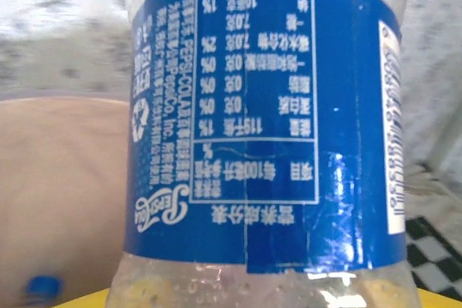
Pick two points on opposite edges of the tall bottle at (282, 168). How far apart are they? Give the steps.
Actual size ≈ 5.4 cm
Endpoints: (129, 168), (402, 168)
Size in pixels = 402 − 129 = 273 px
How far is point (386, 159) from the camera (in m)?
0.064
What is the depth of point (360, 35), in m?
0.062
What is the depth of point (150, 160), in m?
0.061
